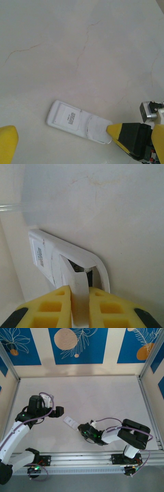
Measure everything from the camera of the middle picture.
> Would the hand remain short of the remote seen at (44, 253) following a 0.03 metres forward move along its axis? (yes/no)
Yes
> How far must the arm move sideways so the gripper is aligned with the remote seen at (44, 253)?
Taken left-right from the claw, the remote seen at (44, 253) is located 1.6 inches to the left.
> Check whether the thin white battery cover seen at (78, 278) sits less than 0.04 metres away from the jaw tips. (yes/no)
Yes
